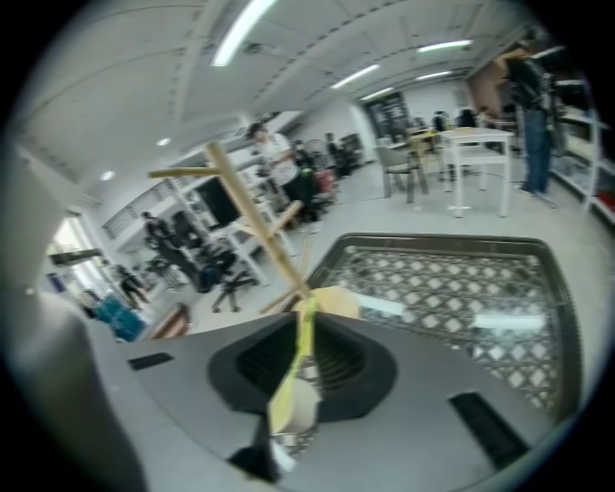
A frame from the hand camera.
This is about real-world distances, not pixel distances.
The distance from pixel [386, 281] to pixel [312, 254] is 4.5 feet.
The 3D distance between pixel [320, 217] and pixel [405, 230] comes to 4.6 feet.
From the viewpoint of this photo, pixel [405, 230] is 4.2 feet away.
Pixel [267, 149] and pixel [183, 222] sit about 7.6 feet from each other.
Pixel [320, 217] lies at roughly 8.0 feet from the camera.
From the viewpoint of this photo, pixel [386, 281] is 1.0 feet away.
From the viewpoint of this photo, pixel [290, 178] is 5.8 feet away.
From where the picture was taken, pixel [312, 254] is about 5.5 feet away.
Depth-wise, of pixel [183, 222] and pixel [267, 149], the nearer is pixel [267, 149].
